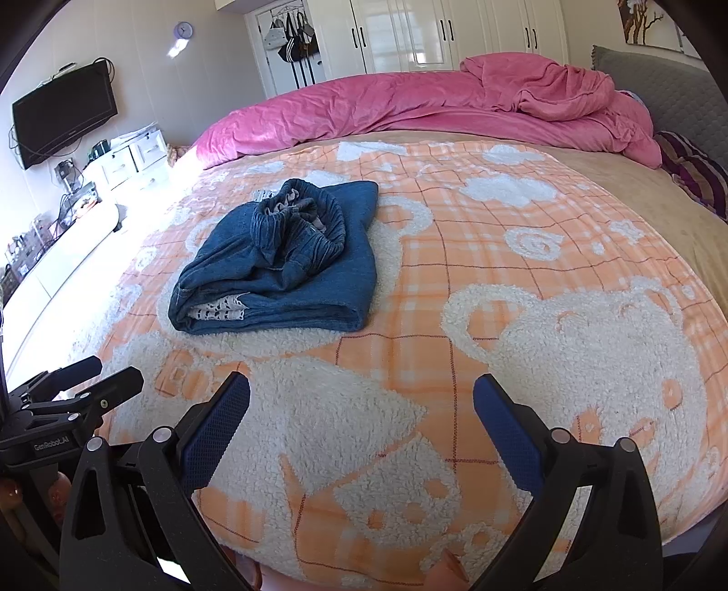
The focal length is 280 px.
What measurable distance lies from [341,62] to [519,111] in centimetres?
221.9

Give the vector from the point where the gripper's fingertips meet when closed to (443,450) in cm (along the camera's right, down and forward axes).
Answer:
(4.0, 4.0, -0.6)

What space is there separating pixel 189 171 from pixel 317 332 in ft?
3.429

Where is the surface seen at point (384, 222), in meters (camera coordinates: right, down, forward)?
(0.025, -0.085, 0.300)

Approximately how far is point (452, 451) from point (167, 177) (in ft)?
6.306

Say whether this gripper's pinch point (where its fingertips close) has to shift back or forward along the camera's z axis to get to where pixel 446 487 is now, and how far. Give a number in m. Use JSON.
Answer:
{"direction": "back", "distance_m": 0.020}

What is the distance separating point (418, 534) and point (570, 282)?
0.710 feet

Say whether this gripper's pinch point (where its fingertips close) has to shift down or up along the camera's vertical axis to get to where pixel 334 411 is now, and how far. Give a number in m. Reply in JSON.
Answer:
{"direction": "down", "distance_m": 0.028}

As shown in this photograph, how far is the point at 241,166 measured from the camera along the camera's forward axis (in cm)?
66.1

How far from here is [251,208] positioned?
0.280 meters

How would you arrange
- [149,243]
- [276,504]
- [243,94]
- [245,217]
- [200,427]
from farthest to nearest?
1. [243,94]
2. [149,243]
3. [245,217]
4. [276,504]
5. [200,427]

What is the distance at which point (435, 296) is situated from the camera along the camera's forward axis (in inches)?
8.07

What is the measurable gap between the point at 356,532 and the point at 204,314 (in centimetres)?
20.0

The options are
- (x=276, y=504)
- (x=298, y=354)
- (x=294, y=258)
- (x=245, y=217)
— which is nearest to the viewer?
(x=276, y=504)

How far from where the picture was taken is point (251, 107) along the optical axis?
2.477 feet

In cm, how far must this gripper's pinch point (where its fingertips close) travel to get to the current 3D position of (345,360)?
5.2

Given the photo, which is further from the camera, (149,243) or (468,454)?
(149,243)

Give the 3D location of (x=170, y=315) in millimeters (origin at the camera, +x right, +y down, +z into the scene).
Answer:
(-172, 14, 210)

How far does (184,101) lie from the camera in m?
1.508

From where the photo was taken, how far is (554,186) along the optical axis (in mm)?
312

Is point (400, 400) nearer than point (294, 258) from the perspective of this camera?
Yes

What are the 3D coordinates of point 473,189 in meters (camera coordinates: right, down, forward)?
(0.150, -0.148, 0.334)

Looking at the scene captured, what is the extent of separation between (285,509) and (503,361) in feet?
0.497

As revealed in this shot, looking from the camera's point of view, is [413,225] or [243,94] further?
[243,94]

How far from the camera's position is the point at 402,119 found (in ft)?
2.173

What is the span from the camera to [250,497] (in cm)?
12.0

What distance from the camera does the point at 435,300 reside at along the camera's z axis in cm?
20.1
